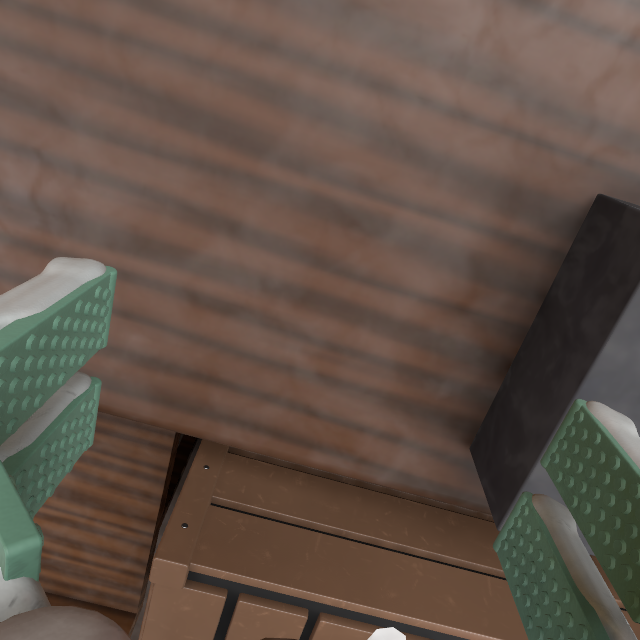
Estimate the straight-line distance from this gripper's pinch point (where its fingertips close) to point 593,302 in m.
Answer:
0.25

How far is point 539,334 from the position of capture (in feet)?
1.22

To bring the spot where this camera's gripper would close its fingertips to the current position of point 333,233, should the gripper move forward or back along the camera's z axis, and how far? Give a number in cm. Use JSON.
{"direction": "forward", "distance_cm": 23.5}

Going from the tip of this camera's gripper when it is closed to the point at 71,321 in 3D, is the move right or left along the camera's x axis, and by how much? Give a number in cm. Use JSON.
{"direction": "left", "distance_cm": 4.9}

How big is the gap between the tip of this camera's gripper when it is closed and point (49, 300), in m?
0.07

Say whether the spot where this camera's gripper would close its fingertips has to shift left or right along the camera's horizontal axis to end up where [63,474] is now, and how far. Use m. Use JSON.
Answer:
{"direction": "left", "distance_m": 0.061}

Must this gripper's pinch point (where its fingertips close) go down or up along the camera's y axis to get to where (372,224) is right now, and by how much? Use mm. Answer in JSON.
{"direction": "up", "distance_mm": 92}

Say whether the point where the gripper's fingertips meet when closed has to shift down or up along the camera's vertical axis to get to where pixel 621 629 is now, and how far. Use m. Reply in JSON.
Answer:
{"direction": "down", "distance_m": 0.036}

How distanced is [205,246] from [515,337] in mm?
239

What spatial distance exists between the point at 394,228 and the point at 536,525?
0.26 metres

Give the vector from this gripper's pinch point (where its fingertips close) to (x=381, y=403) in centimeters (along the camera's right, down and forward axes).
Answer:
(4.8, 4.2, 28.9)

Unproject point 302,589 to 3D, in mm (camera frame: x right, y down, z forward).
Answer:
(-15, 224, 438)

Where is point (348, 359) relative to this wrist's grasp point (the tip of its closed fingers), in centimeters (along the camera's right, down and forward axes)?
(2.1, 0.5, 27.5)

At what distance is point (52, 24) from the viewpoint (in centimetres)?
32.4

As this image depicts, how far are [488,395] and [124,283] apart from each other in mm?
293

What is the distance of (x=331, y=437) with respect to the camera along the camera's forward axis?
17.25 inches

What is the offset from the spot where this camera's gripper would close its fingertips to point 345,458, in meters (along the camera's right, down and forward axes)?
(0.020, 0.092, 0.312)

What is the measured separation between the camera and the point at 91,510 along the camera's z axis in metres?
0.87

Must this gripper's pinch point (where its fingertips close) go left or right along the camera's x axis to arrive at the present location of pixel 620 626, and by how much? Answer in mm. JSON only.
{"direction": "right", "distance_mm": 59}

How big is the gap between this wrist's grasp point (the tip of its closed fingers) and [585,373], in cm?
23.1
